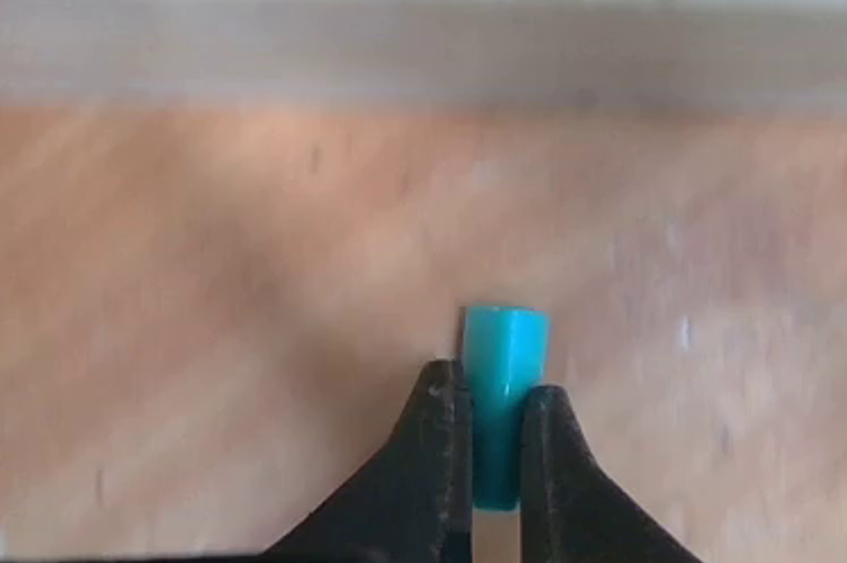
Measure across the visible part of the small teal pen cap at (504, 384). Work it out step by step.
Real size: about 2.9 cm
Edges: (504, 307), (504, 509)
Apparent size = 509 - 307 = 202 px
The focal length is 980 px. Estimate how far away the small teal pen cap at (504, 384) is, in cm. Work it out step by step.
Distance = focal length * real size / apparent size = 980 * 2.9 / 202 = 14.1 cm
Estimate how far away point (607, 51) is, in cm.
12.7
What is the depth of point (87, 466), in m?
0.15
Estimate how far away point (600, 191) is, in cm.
15.6
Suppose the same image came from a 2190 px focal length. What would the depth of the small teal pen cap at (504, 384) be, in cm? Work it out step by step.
Distance = focal length * real size / apparent size = 2190 * 2.9 / 202 = 31.4 cm
